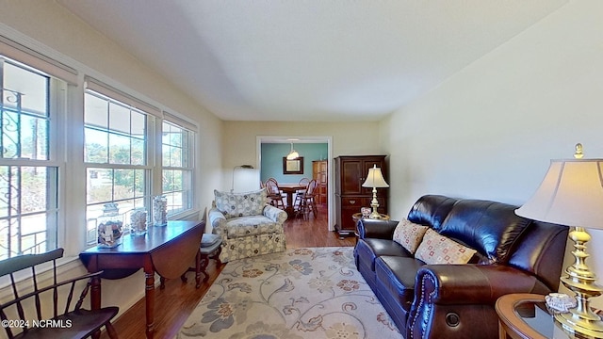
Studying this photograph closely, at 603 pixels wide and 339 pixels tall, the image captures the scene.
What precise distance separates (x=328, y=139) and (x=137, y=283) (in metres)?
3.97

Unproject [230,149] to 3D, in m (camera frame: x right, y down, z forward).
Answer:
(-1.44, -0.41, 5.36)

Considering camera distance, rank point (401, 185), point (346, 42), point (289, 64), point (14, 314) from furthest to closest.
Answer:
point (401, 185), point (289, 64), point (346, 42), point (14, 314)

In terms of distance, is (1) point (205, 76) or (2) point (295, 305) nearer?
(2) point (295, 305)

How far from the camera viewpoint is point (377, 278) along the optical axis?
2373mm

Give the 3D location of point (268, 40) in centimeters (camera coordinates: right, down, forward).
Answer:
(-27, -104, 213)

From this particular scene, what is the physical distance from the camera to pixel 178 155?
11.9ft

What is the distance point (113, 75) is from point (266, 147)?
7.07m

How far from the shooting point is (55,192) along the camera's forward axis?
175cm

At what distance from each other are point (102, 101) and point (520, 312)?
3.08m

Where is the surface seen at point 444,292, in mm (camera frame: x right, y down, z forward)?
(789, 680, 1467)

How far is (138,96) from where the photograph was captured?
2.50 meters

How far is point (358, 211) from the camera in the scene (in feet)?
16.1

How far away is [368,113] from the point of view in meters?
4.67

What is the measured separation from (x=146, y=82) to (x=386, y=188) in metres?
4.08

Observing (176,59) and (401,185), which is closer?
(176,59)

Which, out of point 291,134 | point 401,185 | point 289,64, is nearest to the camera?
point 289,64

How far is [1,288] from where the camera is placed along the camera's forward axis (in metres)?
1.35

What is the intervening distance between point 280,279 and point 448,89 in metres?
2.85

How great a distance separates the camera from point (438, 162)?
127 inches

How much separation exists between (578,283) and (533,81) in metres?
1.50

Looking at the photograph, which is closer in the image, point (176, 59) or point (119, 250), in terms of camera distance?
point (119, 250)

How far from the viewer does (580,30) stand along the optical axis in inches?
63.8
